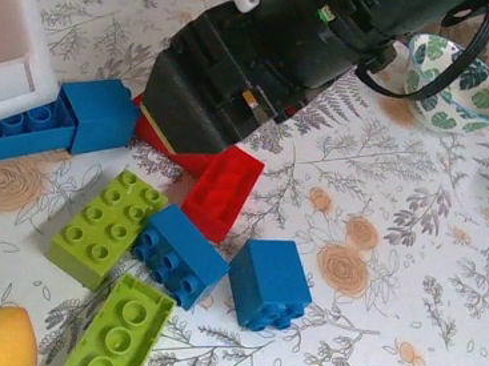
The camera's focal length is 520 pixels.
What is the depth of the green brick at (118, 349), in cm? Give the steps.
Physical span ≈ 3.0 cm
Edges: (88, 330), (142, 364)
Span in the image = √((142 − 88)² + (364 − 330)²) = 64 px
Depth = focal length × physical span / span in the image = 520 × 3.0 / 64 = 24.4 cm
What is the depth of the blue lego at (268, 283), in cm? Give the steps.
Physical span ≈ 5.0 cm
Edges: (260, 240), (278, 328)
Span in the image = √((278 − 260)² + (328 − 240)²) = 90 px
Depth = focal length × physical span / span in the image = 520 × 5.0 / 90 = 28.9 cm
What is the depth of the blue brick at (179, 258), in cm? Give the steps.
Physical span ≈ 4.9 cm
Edges: (147, 221), (208, 292)
Span in the image = √((208 − 147)² + (292 − 221)²) = 94 px
Depth = focal length × physical span / span in the image = 520 × 4.9 / 94 = 27.1 cm
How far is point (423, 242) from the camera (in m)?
0.406
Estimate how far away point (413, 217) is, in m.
0.421
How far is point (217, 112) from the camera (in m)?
0.266
